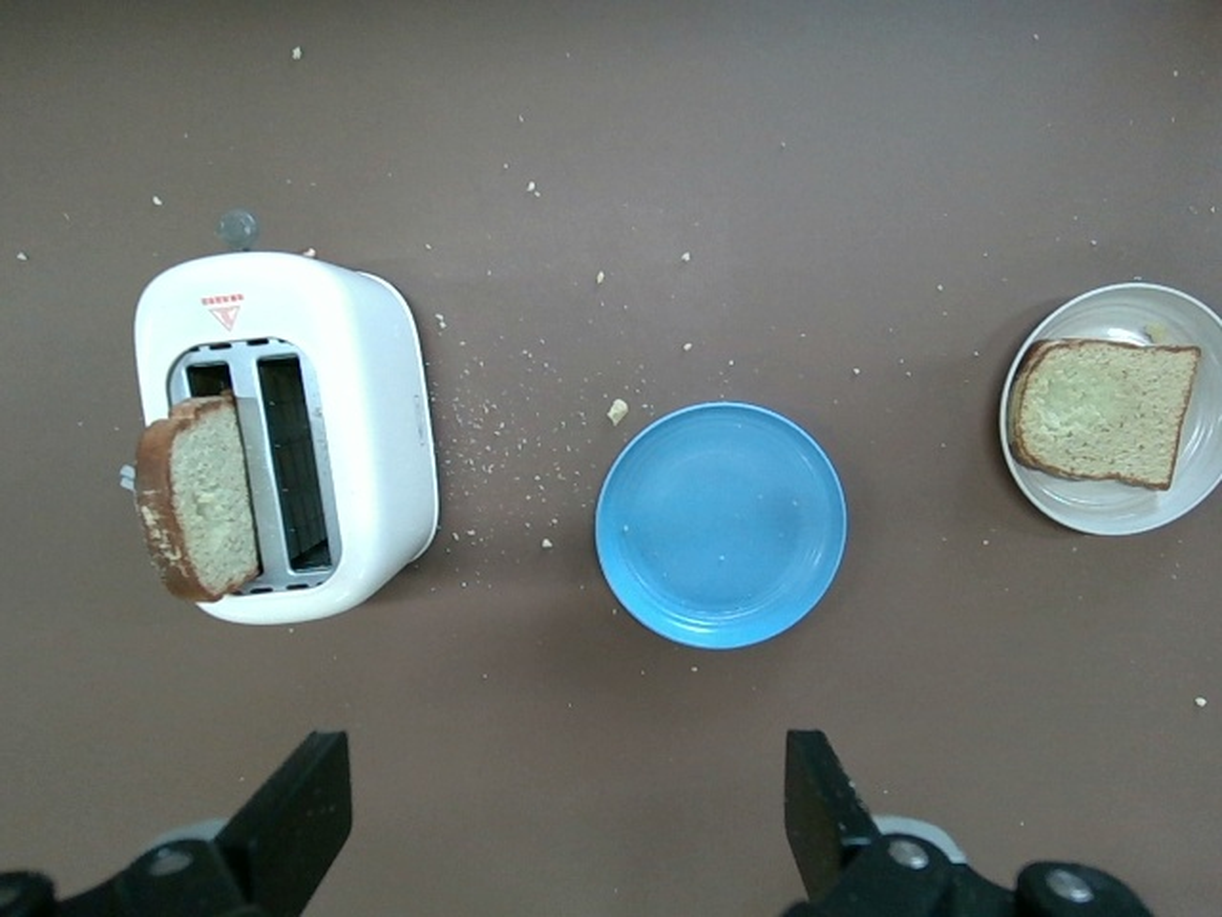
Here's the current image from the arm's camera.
Quick one: depth of the toaster located at 312,342? No need to be exact.
42 centimetres
The blue plate located at 722,520 — how wide is it in reality? No need to be exact.
20 centimetres
I'd like to know the width of the bread located at 1096,405. No need to be exact.
14 centimetres
